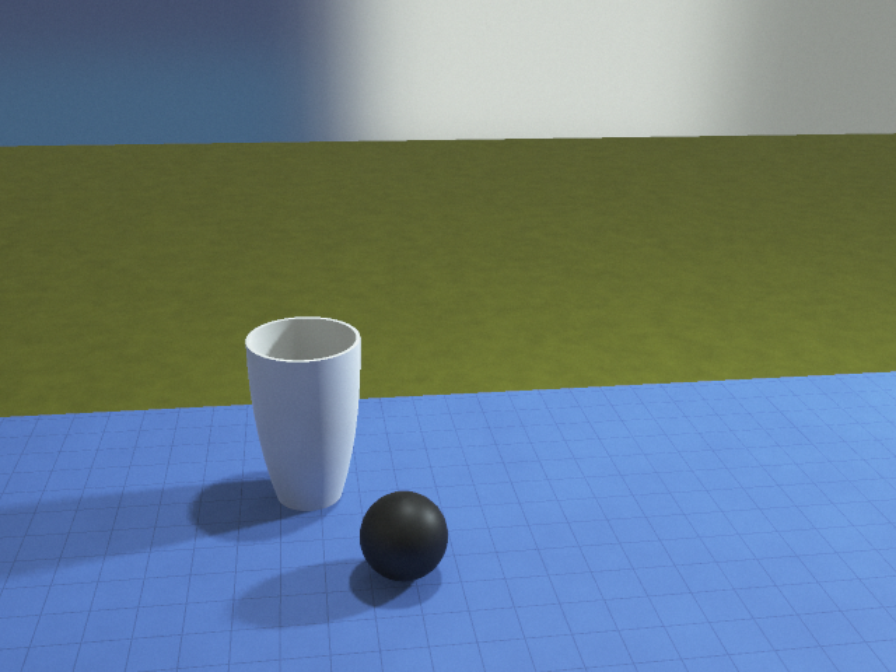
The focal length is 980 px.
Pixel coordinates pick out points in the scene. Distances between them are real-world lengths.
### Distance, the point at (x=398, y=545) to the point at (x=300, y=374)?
Approximately 4.7 inches.

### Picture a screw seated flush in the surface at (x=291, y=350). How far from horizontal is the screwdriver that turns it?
Approximately 2 degrees.

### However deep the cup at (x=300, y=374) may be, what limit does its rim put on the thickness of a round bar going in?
Approximately 2.7 inches.

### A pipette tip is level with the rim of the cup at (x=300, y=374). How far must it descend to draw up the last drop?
Approximately 4.4 inches.

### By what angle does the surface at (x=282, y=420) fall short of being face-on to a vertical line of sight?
Approximately 86 degrees.

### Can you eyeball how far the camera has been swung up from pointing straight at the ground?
Approximately 67 degrees.

